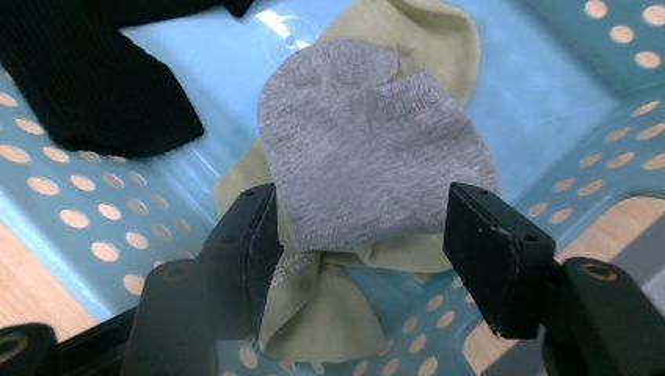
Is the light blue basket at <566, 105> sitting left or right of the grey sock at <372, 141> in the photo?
right

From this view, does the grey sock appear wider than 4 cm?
yep

